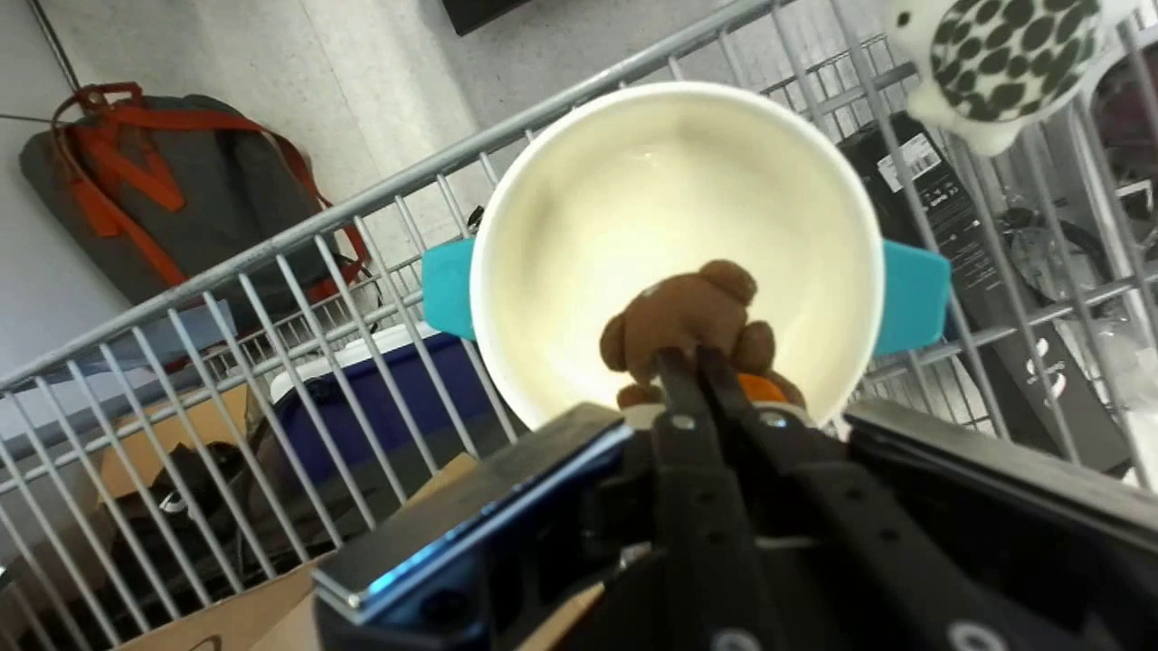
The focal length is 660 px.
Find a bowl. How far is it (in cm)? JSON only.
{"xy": [651, 182], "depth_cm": 22.5}
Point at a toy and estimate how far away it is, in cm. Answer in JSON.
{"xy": [683, 311], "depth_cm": 17.7}
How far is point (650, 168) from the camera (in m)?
0.223
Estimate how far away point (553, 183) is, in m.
0.222
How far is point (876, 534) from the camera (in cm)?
8.5
